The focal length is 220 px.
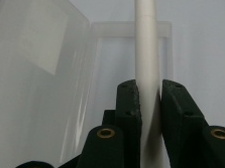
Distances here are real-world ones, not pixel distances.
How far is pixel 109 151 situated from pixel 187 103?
0.113 ft

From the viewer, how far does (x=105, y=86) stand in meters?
0.191

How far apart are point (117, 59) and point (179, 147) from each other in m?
0.135

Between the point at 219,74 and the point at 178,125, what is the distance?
4.96 inches

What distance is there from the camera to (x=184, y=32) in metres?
0.201

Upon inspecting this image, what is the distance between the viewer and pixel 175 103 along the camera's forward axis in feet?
0.257

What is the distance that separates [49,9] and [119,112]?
120 millimetres

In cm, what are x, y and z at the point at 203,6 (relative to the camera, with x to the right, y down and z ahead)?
(9.1, -7.7, 21.1)

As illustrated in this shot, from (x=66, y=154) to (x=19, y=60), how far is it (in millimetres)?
78

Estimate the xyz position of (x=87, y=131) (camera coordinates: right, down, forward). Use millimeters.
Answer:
(-20, 38, 176)

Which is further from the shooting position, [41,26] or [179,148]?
[41,26]

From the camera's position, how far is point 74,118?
0.599 feet

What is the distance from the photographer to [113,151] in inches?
2.44

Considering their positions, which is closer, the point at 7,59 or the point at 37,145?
the point at 7,59

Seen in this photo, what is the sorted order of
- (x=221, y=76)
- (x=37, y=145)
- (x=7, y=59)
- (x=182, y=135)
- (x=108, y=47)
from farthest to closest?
(x=108, y=47) → (x=221, y=76) → (x=37, y=145) → (x=7, y=59) → (x=182, y=135)

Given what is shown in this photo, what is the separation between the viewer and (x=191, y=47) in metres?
0.193

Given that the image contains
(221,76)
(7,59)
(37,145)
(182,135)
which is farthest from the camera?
(221,76)

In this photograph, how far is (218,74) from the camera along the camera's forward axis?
178mm

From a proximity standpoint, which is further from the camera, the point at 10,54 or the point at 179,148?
the point at 10,54

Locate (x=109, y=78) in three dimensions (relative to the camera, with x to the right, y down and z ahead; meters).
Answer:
(-0.002, -0.005, 0.193)

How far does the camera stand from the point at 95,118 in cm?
17.9

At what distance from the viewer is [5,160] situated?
5.22 inches

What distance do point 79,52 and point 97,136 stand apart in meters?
0.133
